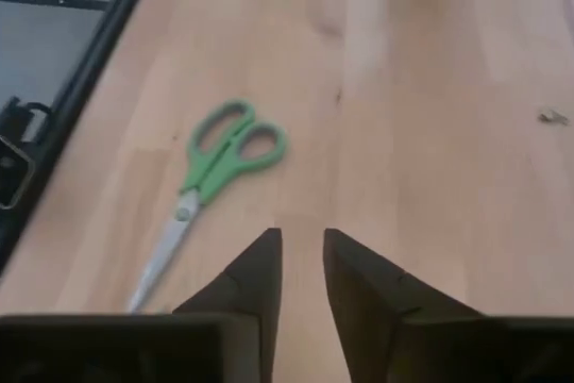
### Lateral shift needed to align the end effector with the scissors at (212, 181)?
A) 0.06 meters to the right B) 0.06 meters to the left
B

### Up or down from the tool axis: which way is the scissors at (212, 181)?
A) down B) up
A

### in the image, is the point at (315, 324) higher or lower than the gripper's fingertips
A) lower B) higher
A

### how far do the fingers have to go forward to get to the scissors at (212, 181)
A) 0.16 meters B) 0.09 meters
A

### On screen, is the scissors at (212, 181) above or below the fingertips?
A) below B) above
B

